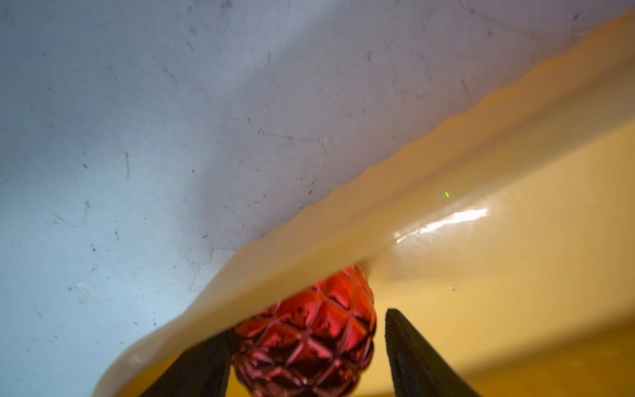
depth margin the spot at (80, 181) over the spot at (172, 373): 0.048 m
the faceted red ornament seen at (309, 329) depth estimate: 0.075 m
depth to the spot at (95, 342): 0.153 m
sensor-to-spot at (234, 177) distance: 0.104 m
